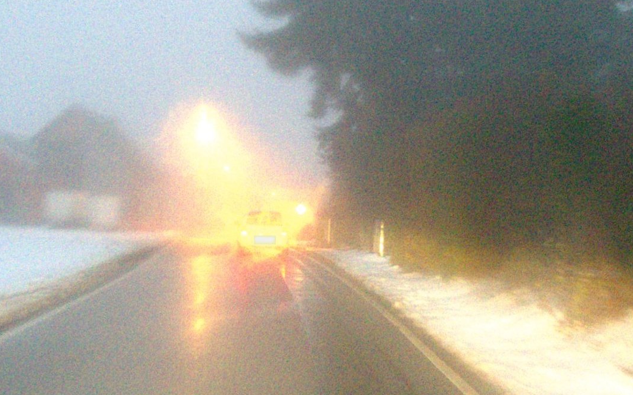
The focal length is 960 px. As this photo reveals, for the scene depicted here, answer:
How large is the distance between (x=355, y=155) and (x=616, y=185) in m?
22.1

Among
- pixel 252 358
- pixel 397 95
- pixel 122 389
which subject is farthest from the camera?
pixel 397 95

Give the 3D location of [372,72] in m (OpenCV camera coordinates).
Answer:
(1.98, -4.22, 33.99)

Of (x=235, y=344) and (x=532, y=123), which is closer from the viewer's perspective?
(x=235, y=344)

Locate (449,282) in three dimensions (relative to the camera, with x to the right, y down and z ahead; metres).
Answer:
(2.48, 1.51, 17.85)

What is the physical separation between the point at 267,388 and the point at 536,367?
9.21 feet

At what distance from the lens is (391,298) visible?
1672 centimetres

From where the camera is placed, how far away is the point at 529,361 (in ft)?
32.0

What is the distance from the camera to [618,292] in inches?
424

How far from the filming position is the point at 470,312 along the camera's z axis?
13.9 m

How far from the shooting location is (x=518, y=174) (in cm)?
1349

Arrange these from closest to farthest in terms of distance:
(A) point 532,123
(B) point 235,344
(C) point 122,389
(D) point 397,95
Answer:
(C) point 122,389, (B) point 235,344, (A) point 532,123, (D) point 397,95

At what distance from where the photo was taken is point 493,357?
9.93 metres

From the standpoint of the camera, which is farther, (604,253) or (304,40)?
(304,40)

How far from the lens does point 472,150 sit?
1399cm

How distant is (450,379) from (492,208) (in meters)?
5.13

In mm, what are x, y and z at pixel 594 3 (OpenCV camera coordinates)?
(7773, -5166, 26755)

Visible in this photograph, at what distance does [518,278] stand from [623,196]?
4663mm

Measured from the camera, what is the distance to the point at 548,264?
1193 cm

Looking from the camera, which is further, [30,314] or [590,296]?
[30,314]

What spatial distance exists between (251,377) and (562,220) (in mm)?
5104

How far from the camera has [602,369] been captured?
29.2ft

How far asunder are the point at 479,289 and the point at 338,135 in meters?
27.7
